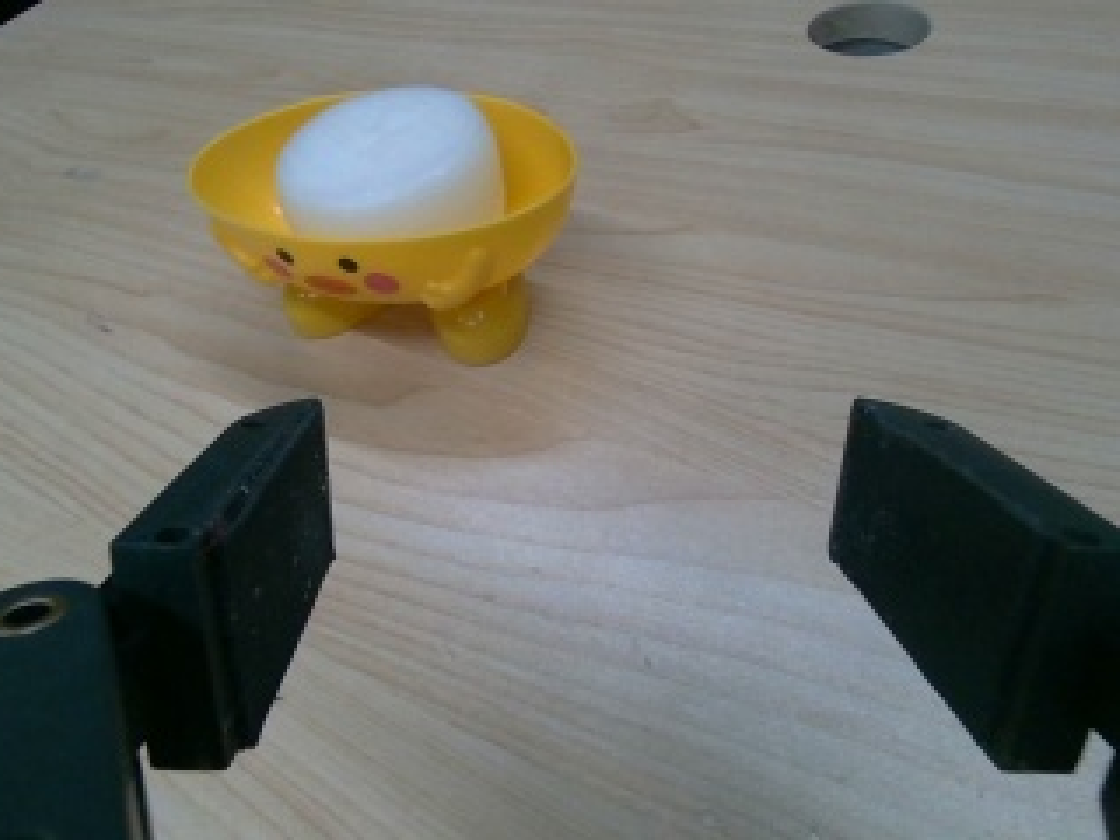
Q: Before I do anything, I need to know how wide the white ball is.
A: 6.3cm.
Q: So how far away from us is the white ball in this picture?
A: 20.6cm.
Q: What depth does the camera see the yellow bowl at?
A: 20.5cm.
